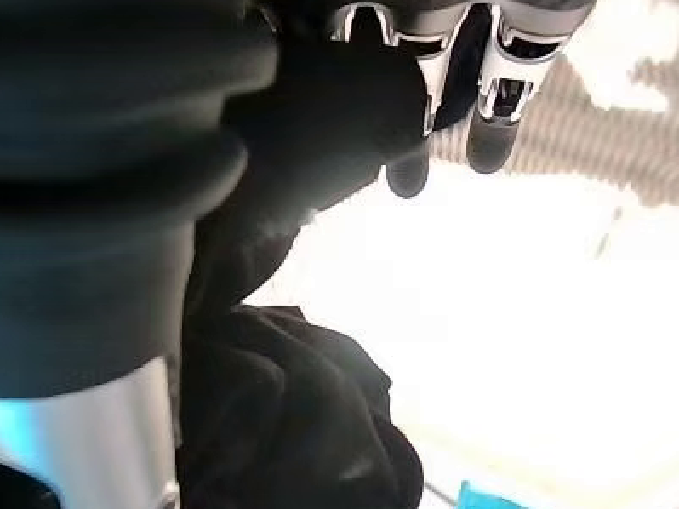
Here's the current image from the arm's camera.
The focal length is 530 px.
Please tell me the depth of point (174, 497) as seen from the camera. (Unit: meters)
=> Close to 0.077 m.
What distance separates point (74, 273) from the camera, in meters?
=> Maybe 0.055 m.
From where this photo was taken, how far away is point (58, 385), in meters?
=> It's about 0.061 m away.
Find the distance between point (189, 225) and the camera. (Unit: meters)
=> About 0.061 m from the camera.
